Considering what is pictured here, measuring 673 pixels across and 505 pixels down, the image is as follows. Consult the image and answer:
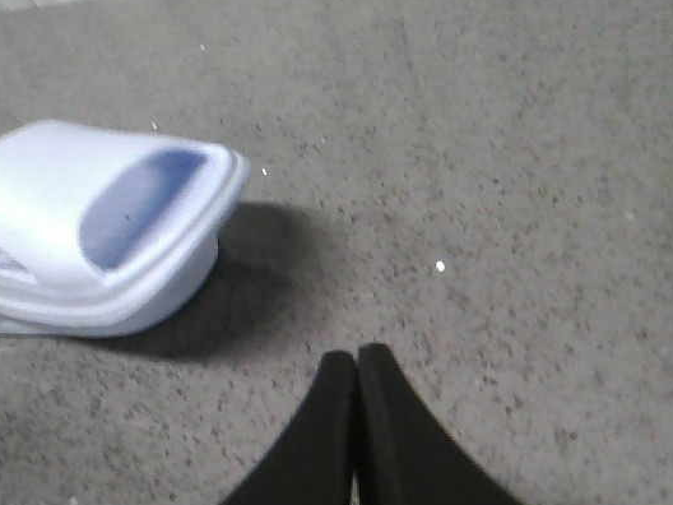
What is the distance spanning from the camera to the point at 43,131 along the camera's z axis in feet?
0.918

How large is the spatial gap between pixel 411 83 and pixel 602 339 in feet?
0.704

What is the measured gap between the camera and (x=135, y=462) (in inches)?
10.22

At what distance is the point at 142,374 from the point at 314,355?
0.271ft

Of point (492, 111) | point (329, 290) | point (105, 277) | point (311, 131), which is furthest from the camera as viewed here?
point (311, 131)

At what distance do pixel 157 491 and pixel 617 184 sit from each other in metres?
0.234

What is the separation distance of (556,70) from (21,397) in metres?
0.326

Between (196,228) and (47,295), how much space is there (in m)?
0.065

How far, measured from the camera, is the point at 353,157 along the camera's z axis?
353 millimetres

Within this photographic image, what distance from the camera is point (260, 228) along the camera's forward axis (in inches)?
13.17

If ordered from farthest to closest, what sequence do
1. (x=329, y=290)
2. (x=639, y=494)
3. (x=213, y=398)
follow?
(x=329, y=290) > (x=213, y=398) > (x=639, y=494)

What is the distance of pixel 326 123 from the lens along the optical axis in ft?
1.263

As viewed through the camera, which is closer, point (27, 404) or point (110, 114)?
point (27, 404)

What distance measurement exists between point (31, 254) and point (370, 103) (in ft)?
0.716

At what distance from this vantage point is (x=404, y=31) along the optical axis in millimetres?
435

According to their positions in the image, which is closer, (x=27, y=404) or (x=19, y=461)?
(x=19, y=461)

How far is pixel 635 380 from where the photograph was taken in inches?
8.58

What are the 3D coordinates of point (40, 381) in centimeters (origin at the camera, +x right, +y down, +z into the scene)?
(-14.0, 6.1, 30.6)

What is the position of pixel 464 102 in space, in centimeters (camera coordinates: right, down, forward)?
(7.4, -8.7, 35.7)

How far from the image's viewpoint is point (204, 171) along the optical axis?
0.253 meters

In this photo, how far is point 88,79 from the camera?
1.766 ft

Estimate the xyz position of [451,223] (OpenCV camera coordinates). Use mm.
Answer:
(55, -14, 295)

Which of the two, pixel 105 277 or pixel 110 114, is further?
pixel 110 114
